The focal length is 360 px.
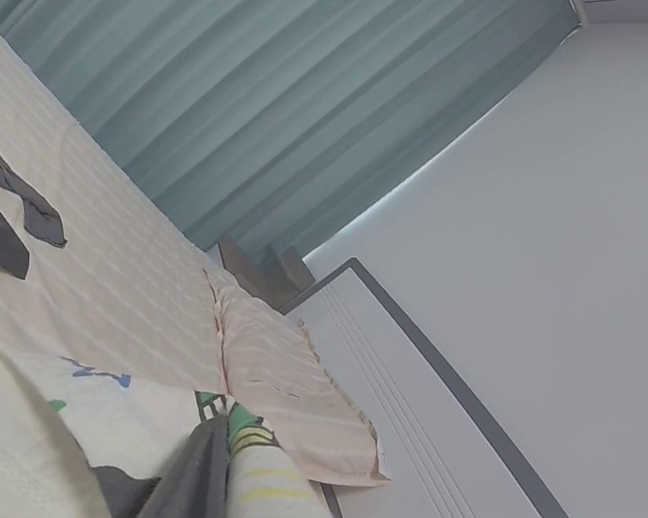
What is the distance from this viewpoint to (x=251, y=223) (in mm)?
1706

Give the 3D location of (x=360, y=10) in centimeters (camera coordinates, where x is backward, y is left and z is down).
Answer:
(-140.0, -21.1, -107.9)

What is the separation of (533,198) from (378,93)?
2.682 ft

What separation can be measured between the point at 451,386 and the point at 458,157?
1137 millimetres

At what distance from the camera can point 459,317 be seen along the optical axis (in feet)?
3.542

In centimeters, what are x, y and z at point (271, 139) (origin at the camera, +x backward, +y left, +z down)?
(-153.0, 21.8, -52.8)

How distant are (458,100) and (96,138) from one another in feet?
5.708

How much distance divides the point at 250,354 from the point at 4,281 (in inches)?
23.42

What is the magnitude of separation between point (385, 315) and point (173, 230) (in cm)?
78.9

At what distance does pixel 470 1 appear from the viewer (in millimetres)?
1538

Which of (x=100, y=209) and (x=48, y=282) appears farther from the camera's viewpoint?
(x=100, y=209)

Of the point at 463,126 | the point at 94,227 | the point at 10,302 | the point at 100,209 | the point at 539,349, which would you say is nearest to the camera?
the point at 10,302

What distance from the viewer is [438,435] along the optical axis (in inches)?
33.22

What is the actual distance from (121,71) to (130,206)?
2.285 feet

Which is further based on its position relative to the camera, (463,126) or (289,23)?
(463,126)

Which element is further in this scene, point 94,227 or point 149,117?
point 149,117

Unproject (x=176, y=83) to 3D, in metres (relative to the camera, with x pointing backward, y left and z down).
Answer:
(-1.289, 0.580, -0.731)

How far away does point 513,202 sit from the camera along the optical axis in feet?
4.219

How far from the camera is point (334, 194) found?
1.747 meters

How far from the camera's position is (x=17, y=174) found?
51.0 centimetres

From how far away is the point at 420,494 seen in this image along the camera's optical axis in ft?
2.465

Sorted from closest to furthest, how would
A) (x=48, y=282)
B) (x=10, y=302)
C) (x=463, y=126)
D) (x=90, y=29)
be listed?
(x=10, y=302) → (x=48, y=282) → (x=90, y=29) → (x=463, y=126)

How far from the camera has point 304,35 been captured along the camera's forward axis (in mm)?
1376
